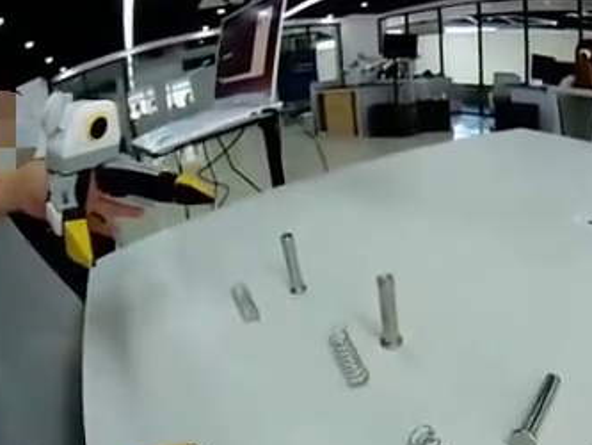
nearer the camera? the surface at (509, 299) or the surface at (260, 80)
The surface at (509, 299).
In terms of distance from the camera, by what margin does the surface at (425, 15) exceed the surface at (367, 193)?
4776 mm.
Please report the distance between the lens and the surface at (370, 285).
343 mm.
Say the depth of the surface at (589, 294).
253 mm.
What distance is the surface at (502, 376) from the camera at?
204 mm.
